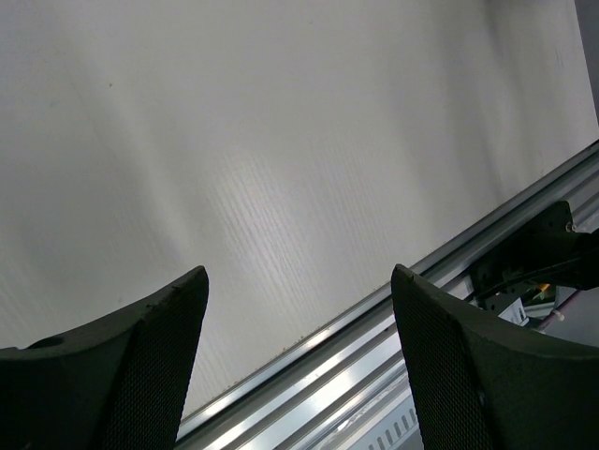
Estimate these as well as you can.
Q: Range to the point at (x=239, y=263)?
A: 28 centimetres
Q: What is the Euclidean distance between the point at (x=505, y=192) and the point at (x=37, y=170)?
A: 45 centimetres
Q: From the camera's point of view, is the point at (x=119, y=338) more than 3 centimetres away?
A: yes
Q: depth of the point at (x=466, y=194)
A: 40 centimetres
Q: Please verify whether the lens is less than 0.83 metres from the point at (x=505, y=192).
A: yes
